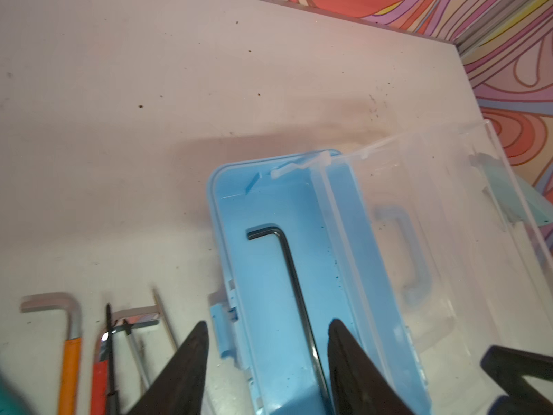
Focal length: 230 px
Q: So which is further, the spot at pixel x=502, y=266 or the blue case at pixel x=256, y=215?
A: The spot at pixel x=502, y=266.
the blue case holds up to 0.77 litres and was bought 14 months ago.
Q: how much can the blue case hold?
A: 0.77 litres
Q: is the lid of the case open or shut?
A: it's open
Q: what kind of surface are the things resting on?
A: they're on a pale, flat surface with a few small dark specks.
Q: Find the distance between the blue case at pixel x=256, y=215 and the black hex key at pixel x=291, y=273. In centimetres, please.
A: 7.5 cm.
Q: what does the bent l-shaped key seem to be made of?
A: it looks like it's made of dark metal.
